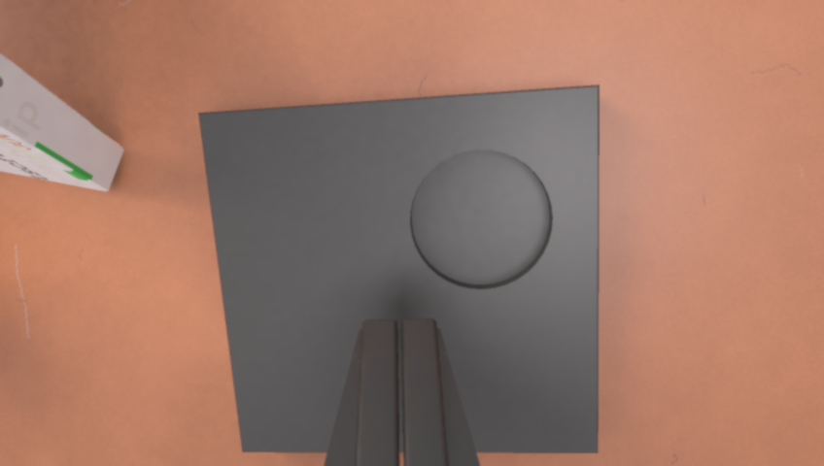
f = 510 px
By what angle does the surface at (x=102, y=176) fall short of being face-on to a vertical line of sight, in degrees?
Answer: 90°.
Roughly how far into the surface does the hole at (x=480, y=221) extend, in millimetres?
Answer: 4 millimetres.
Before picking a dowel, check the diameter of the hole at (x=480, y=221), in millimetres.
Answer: 34 millimetres.
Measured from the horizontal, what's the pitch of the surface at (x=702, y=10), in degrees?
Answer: 0°.
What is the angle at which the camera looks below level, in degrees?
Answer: 78°.
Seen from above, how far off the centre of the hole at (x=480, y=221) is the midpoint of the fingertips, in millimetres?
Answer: 31 millimetres.
